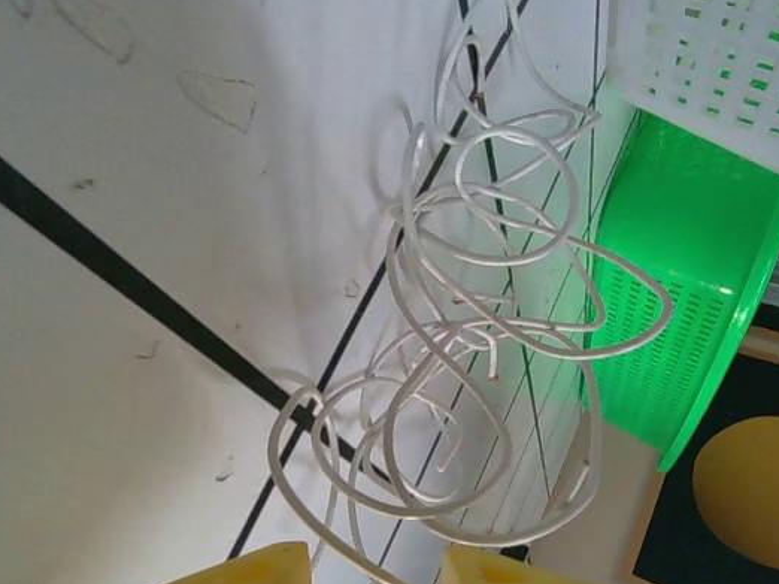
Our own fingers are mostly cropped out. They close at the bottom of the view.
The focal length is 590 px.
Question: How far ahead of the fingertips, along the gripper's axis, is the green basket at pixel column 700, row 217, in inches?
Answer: 10.6

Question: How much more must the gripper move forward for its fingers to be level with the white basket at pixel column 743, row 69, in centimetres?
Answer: 17.5

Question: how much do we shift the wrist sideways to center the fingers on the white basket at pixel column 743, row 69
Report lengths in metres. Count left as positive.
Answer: -0.139

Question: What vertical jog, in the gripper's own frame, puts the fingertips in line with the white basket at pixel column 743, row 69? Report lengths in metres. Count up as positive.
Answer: 0.071

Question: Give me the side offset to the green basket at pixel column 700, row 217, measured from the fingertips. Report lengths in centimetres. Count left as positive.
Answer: -19.1

